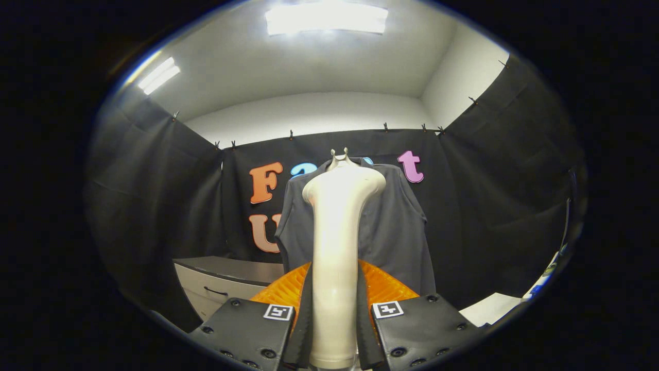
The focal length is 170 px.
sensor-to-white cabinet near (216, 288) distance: 39.8 cm
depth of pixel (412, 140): 129.2 cm
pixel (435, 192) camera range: 111.1 cm
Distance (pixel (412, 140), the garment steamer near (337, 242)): 146.6 cm
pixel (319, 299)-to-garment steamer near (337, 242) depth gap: 3.2 cm
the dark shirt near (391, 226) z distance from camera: 46.3 cm
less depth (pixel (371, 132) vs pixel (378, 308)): pixel (378, 308)
